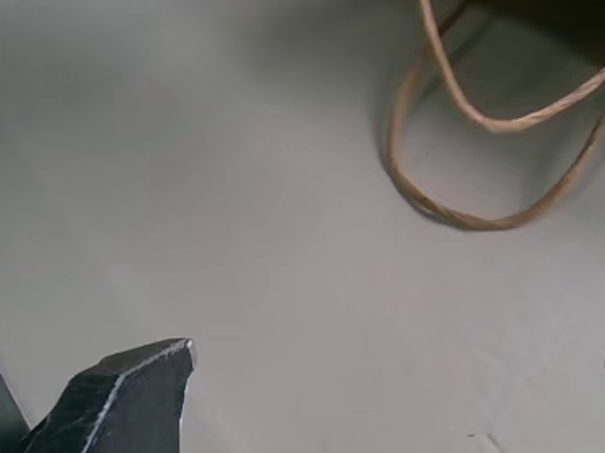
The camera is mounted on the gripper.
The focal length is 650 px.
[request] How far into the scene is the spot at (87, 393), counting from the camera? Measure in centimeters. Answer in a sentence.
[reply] The z-distance from the camera to the spot at (87, 393) is 7.5 cm.
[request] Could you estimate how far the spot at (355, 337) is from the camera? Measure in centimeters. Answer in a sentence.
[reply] Looking through the camera, the spot at (355, 337) is about 20.0 cm away.
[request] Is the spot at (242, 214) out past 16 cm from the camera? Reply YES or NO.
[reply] YES.
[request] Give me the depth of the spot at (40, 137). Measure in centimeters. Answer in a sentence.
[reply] From where the picture was taken, the spot at (40, 137) is about 27.5 cm away.
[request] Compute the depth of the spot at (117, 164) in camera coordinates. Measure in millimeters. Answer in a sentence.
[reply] Measured from the camera, the spot at (117, 164) is 259 mm away.
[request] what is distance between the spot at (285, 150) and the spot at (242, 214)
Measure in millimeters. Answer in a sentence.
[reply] The segment joining the spot at (285, 150) and the spot at (242, 214) has a length of 30 mm.
